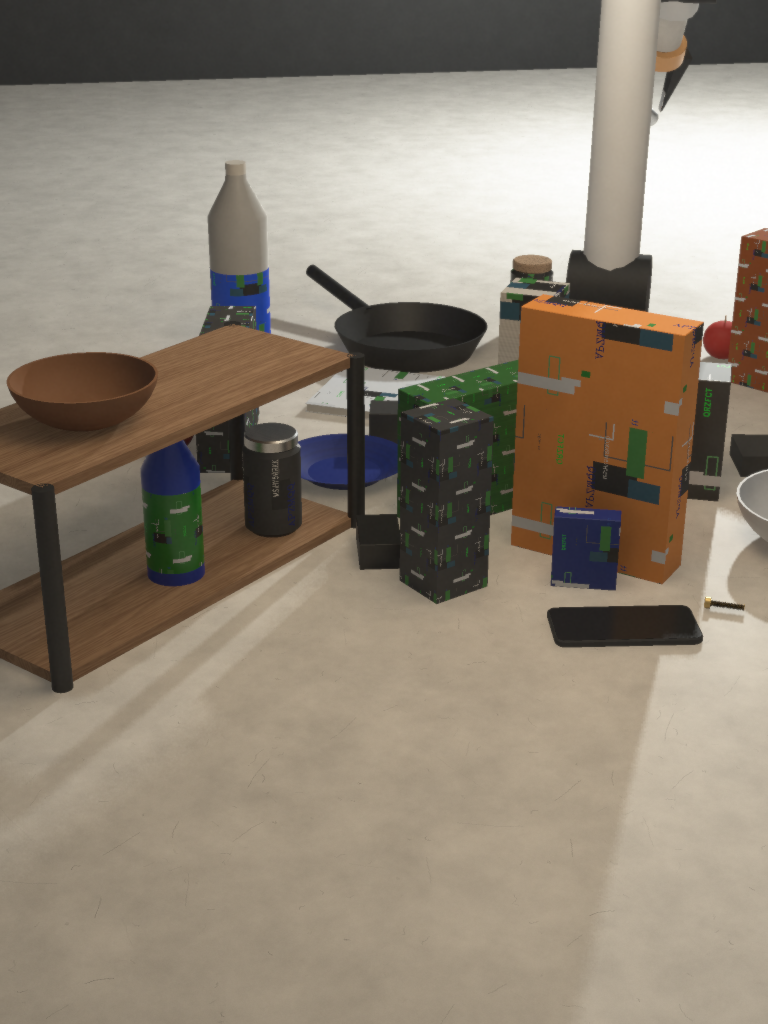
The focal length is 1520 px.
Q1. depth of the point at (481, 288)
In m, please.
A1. ~2.72 meters

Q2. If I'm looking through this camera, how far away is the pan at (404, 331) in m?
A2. ~2.48 meters

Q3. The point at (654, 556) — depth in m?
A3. ~1.69 meters

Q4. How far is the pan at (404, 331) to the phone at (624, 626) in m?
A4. ~1.01 meters

